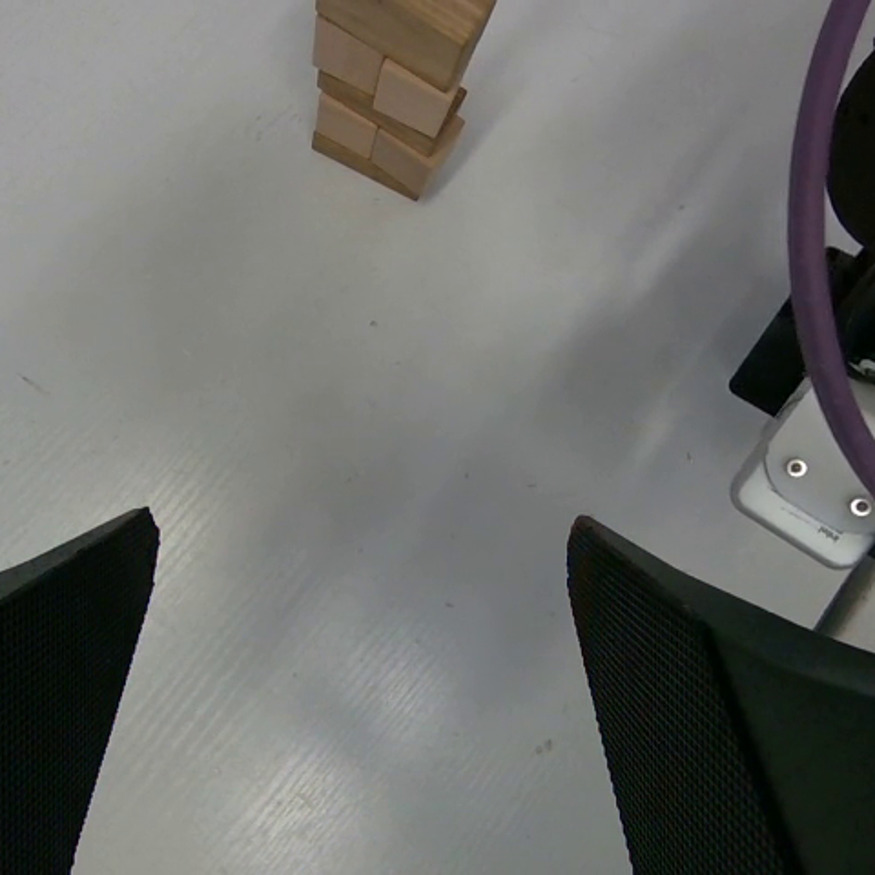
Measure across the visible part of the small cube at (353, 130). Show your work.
Physical size ≈ 2.9 cm
Edge pixels: (317, 111), (373, 141)
Apparent size = √((373 − 317)² + (141 − 111)²) = 64 px
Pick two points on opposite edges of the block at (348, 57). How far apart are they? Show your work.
Physical size ≈ 2.8 cm
Edge pixels: (316, 41), (379, 74)
Apparent size = √((379 − 316)² + (74 − 41)²) = 71 px
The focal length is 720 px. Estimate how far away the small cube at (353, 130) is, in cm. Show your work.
Depth = focal length × physical size ÷ apparent size = 720 × 2.9 ÷ 64 = 32.6 cm
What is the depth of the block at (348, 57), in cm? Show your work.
Depth = focal length × physical size ÷ apparent size = 720 × 2.8 ÷ 71 = 28.4 cm
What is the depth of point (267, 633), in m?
0.33
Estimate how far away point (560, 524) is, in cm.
35.9
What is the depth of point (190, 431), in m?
0.34
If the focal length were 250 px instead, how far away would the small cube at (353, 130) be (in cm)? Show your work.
Depth = focal length × physical size ÷ apparent size = 250 × 2.9 ÷ 64 = 11.3 cm
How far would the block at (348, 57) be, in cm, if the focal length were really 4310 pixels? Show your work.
Depth = focal length × physical size ÷ apparent size = 4310 × 2.8 ÷ 71 = 170.0 cm
